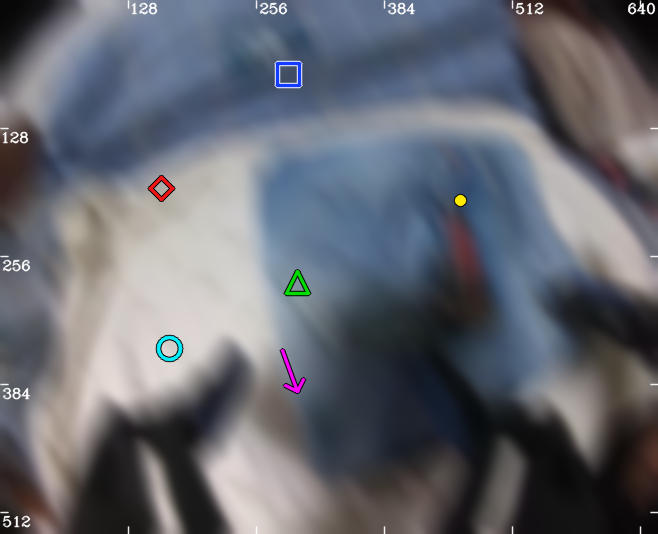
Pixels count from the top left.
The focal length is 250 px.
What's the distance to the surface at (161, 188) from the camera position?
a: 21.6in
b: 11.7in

b: 11.7in

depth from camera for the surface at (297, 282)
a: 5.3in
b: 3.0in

a: 5.3in

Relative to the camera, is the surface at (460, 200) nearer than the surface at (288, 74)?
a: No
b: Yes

b: Yes

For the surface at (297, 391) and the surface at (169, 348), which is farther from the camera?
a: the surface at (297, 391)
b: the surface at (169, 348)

b: the surface at (169, 348)

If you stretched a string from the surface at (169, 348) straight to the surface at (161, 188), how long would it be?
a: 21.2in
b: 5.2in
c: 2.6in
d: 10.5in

d: 10.5in

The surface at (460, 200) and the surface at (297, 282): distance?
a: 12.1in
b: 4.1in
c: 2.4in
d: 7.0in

b: 4.1in

